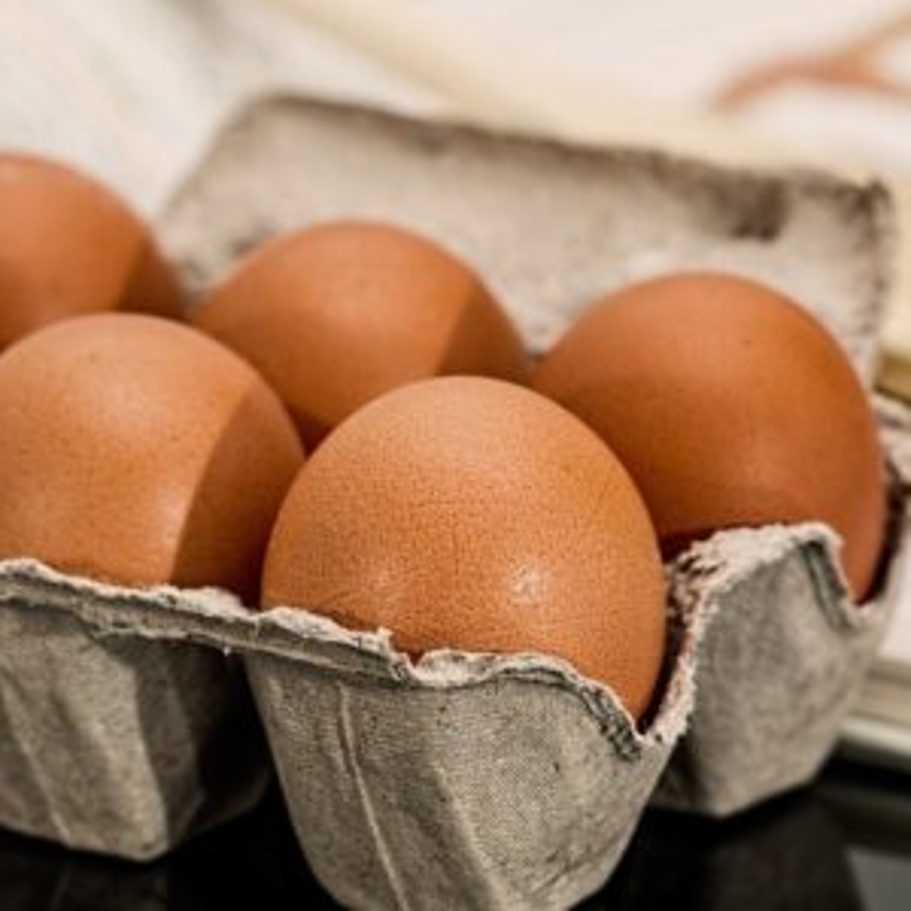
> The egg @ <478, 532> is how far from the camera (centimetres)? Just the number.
40.6
